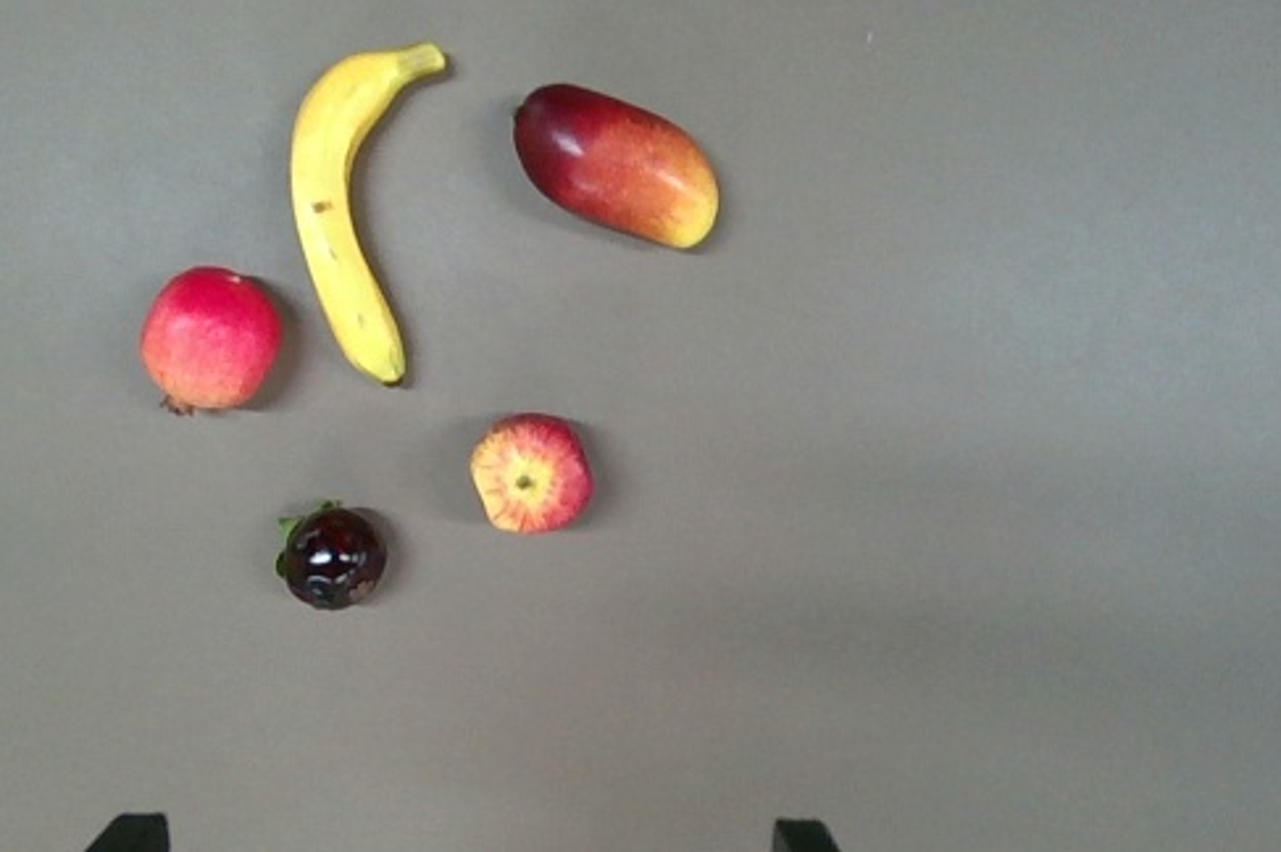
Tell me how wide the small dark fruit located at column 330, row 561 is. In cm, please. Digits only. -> 5.9
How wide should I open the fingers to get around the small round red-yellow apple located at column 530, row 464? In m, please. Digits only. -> 0.062
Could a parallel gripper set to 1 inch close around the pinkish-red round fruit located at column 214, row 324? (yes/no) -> No.
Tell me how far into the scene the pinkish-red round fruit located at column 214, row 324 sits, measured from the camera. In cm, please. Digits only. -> 55.6
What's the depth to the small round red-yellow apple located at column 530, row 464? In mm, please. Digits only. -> 557
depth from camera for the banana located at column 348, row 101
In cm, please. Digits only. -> 56.2
